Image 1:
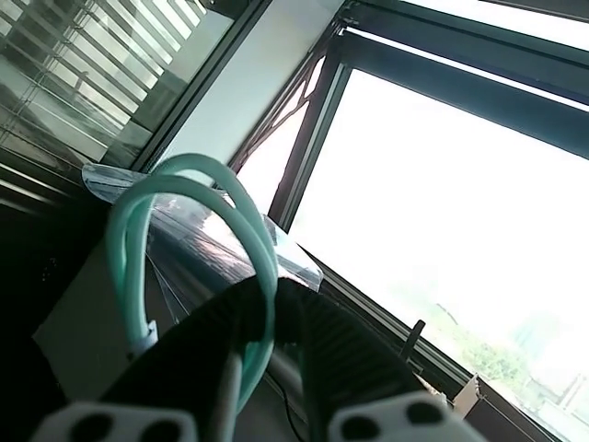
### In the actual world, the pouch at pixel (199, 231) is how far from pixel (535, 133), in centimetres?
Around 57.9 cm

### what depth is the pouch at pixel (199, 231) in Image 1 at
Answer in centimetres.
Around 55.0 cm

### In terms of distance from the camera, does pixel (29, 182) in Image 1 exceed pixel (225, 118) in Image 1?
No

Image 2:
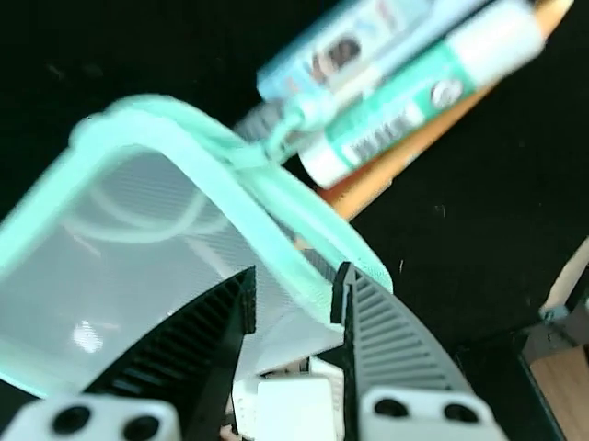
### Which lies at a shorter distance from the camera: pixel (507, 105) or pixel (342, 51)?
Pixel (342, 51)

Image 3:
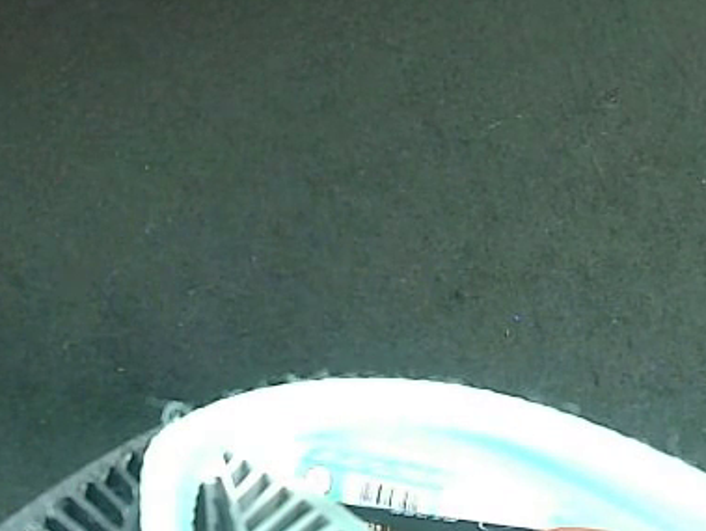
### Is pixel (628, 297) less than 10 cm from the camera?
No

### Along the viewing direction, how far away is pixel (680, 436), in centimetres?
Around 26.5 cm

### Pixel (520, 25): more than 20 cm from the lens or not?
Yes

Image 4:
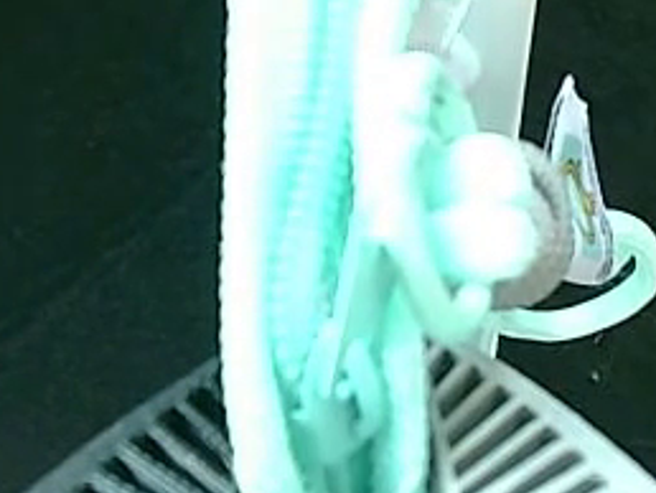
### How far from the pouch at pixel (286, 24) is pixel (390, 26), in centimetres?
Around 1.0 cm

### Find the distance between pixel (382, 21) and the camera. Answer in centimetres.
Around 10.0 cm

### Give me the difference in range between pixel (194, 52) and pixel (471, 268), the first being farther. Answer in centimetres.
Around 22.1 cm

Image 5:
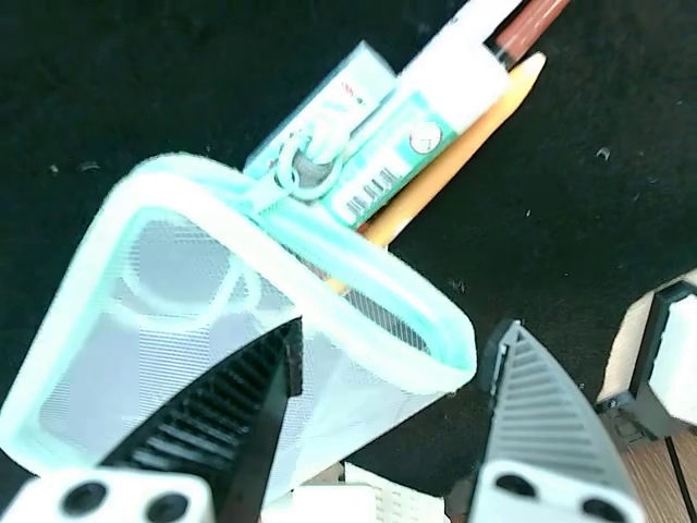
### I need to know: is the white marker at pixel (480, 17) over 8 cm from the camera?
Yes

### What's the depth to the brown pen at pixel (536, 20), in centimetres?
Around 14.6 cm

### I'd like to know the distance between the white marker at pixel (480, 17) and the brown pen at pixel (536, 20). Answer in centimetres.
Around 1.9 cm

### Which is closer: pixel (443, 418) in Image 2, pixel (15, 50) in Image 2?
Pixel (443, 418) in Image 2

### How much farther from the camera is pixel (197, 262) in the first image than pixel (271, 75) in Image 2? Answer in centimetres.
36.0 cm

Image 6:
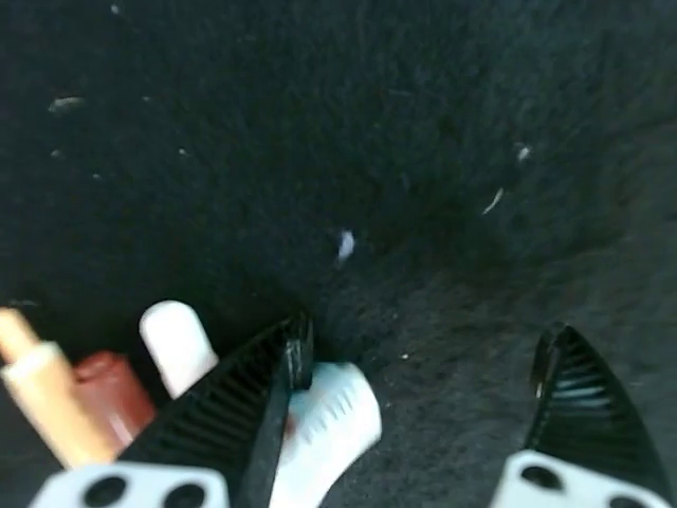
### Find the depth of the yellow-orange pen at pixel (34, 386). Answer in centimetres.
Around 11.6 cm

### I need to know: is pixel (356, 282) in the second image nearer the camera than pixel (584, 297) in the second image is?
Yes

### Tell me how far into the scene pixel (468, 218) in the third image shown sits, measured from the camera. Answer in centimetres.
Around 26.8 cm

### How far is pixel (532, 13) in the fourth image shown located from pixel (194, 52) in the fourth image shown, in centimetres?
Around 9.5 cm

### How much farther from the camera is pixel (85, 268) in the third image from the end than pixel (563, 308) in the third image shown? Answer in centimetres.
6.2 cm

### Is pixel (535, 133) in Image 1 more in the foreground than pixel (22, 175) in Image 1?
No

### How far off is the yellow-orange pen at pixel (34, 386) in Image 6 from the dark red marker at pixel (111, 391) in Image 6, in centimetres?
Around 1.8 cm

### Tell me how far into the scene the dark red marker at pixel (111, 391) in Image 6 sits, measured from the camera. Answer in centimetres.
Around 12.0 cm

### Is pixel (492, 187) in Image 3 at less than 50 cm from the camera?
Yes

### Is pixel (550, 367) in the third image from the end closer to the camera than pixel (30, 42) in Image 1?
Yes

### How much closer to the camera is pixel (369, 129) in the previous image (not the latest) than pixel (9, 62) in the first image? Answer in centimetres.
35.1 cm

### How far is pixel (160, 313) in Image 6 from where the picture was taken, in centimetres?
Around 11.9 cm

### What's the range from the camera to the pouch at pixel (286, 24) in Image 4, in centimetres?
Around 10.3 cm

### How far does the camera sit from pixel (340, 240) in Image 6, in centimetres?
Around 12.6 cm

